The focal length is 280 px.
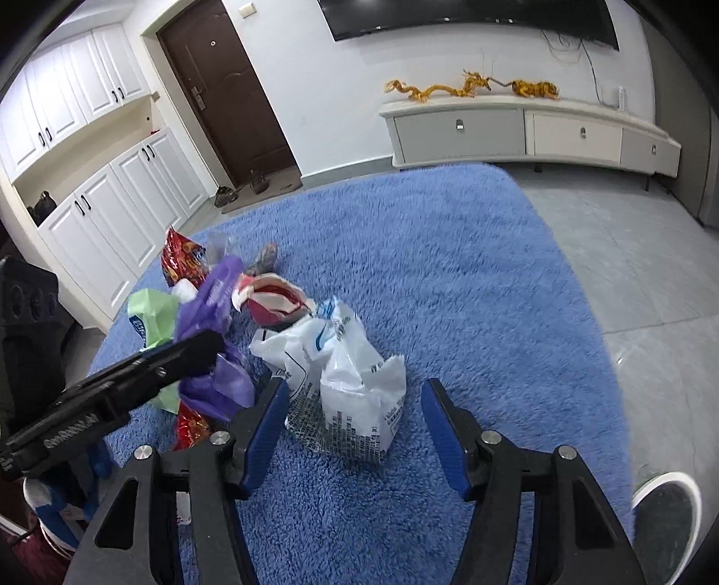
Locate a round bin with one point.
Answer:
[665,513]

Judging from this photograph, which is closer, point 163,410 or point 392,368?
point 392,368

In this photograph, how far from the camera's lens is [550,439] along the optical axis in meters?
0.092

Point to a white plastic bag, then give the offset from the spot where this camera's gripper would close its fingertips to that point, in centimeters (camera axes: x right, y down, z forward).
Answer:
(346,374), offset (-0.5, -1.1, -1.7)

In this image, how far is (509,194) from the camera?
21.0 cm

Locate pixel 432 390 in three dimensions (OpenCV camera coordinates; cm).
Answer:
(3.1, 3.1, 10.3)

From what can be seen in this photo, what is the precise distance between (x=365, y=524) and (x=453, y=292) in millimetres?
136

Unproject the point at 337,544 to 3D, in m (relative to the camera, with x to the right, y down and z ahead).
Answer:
(-0.008, 0.105, 0.092)

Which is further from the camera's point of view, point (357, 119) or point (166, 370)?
point (357, 119)

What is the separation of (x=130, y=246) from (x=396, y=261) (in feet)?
6.621

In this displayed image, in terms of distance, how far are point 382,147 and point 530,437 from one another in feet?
5.145

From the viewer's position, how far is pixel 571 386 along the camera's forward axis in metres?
0.102

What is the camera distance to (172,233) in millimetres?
233

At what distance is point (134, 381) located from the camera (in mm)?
91

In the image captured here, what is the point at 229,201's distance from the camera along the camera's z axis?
6.590ft

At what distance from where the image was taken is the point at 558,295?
13.5 cm

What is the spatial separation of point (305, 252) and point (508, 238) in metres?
0.169

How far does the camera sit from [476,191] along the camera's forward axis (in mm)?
225

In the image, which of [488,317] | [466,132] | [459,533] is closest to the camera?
[459,533]
